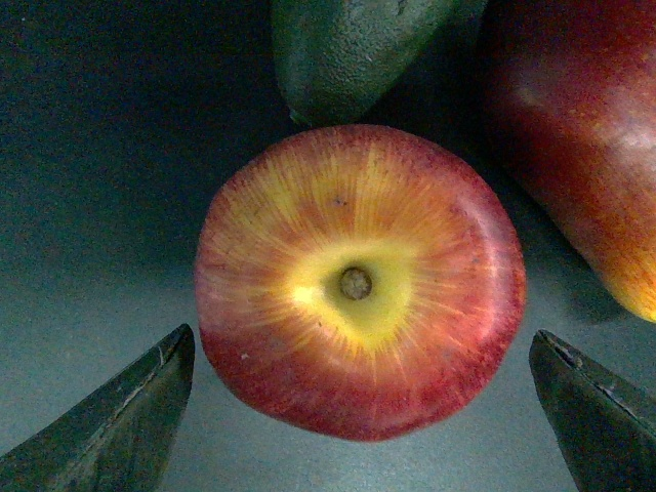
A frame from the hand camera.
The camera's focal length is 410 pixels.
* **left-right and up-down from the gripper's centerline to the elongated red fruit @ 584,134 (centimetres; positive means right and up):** (5.9, 4.3)
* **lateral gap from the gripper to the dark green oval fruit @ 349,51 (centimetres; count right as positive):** -0.3
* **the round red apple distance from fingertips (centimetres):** 2.4
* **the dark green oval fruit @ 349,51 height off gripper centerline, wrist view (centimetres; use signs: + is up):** 6.2
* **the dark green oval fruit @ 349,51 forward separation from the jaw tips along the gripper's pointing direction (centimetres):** 4.0
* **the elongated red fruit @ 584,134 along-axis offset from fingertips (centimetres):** 3.0
